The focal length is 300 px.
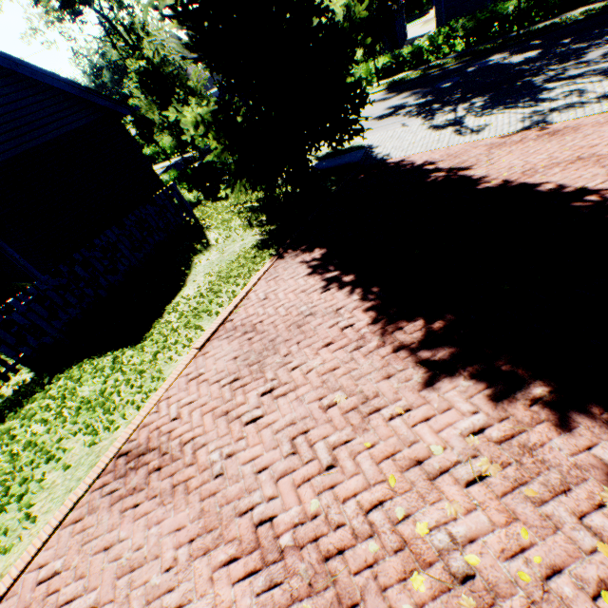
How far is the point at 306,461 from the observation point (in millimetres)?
3258

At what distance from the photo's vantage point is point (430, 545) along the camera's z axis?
94.3 inches

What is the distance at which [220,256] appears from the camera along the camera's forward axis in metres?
8.96

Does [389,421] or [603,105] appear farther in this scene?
[603,105]

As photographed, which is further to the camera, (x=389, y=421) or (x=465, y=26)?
(x=465, y=26)

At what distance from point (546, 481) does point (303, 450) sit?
2.17 meters

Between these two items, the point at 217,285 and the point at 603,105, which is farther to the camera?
the point at 603,105

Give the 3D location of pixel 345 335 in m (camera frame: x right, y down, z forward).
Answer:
(0.62, 0.48, 4.55)

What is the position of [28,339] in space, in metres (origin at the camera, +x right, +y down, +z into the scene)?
(-6.19, 0.80, 6.85)

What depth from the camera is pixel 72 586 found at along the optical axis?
124 inches

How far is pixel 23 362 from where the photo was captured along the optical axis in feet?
22.2

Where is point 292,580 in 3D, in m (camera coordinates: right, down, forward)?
(-0.10, 2.31, 2.54)

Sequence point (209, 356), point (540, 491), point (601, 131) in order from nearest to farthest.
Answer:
point (540, 491) < point (209, 356) < point (601, 131)

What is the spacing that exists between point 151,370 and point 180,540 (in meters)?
3.22

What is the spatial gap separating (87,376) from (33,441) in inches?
51.9

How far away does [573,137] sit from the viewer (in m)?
7.61

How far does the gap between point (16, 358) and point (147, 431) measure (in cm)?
469

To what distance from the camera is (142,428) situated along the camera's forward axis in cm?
450

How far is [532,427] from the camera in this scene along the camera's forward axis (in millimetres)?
2770

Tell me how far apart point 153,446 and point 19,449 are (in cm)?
288

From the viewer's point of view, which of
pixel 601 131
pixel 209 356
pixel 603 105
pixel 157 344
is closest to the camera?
pixel 209 356

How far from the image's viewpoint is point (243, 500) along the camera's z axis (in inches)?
125

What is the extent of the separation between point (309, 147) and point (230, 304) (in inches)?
280
